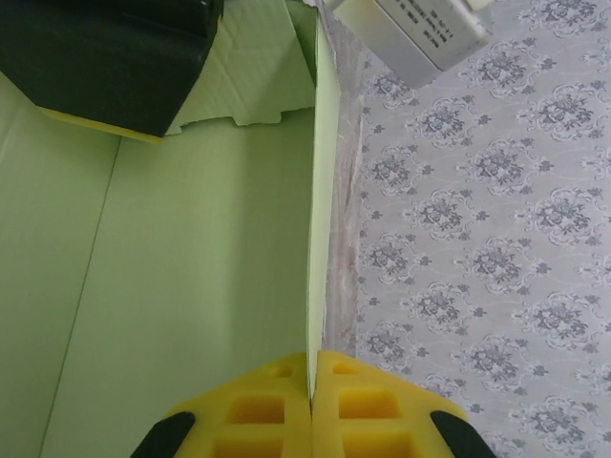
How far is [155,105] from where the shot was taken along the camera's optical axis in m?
0.100

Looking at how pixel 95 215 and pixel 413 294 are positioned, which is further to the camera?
pixel 413 294

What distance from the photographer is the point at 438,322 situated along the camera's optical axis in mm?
466

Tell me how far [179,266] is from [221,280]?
0.019 m

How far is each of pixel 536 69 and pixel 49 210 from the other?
0.496 metres

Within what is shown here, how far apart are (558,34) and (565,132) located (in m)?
0.112

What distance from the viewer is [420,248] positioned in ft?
1.563

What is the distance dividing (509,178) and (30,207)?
0.458 meters

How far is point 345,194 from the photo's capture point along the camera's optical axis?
0.430 metres

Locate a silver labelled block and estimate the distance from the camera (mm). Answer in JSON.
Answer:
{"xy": [405, 33], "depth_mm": 92}

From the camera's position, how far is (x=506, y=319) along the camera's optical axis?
435 mm

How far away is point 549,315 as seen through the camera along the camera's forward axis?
0.418m

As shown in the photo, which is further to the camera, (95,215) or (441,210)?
(441,210)

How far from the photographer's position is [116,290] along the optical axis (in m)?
0.148

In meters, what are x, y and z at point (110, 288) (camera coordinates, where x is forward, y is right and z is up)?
(0.149, -0.079, -0.024)

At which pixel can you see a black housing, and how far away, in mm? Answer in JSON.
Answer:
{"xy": [105, 57], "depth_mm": 87}

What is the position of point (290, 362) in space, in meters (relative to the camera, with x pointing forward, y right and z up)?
(0.084, -0.004, -0.030)

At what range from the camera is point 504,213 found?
43.8cm

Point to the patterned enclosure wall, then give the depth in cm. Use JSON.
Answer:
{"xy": [477, 239], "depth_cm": 44.9}

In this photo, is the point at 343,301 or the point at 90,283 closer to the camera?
the point at 90,283
